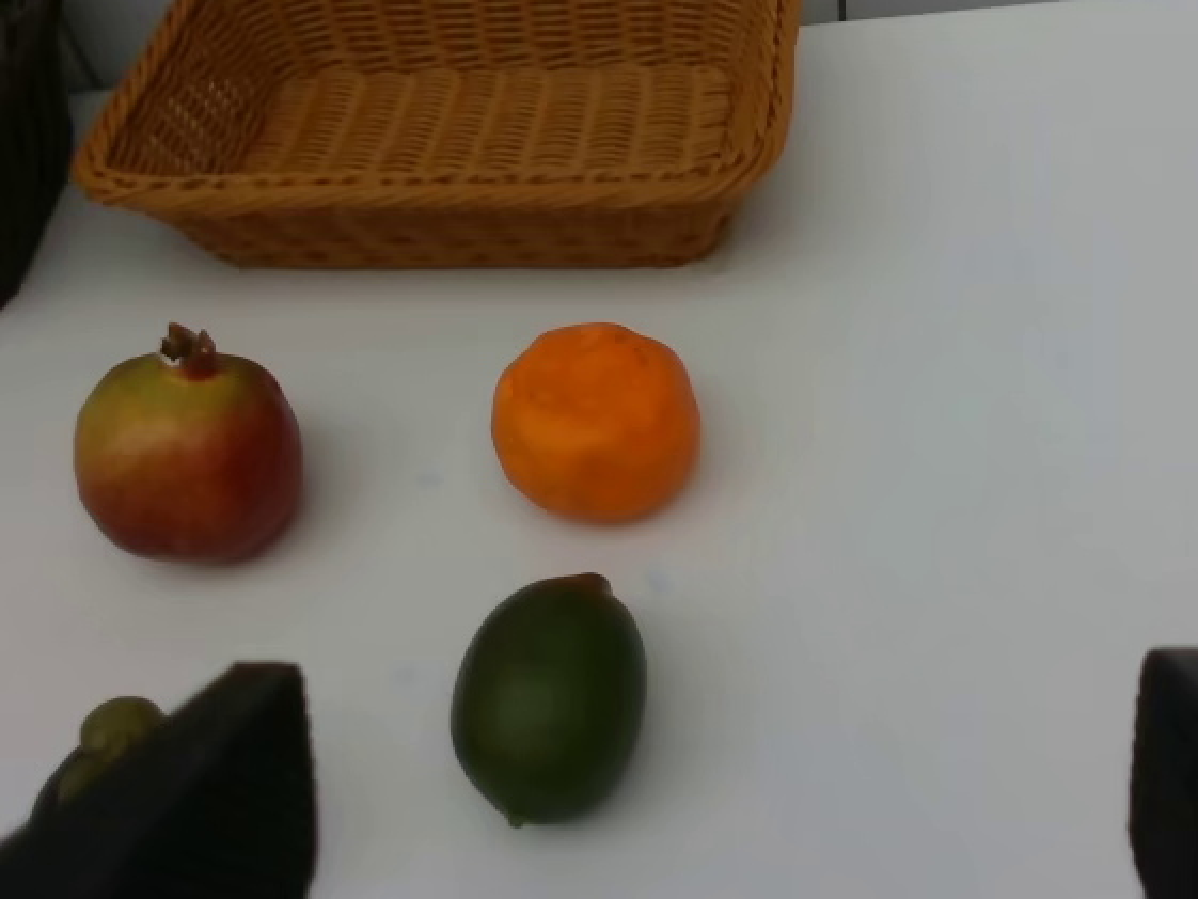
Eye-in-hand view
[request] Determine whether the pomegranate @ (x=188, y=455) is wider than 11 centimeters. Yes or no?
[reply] No
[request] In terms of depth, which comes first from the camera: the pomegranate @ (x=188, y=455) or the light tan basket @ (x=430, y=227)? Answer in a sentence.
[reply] Of the pomegranate @ (x=188, y=455) and the light tan basket @ (x=430, y=227), nearest the camera position is the pomegranate.
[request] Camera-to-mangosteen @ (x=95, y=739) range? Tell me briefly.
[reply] The mangosteen @ (x=95, y=739) lies at roughly 36 centimeters from the camera.
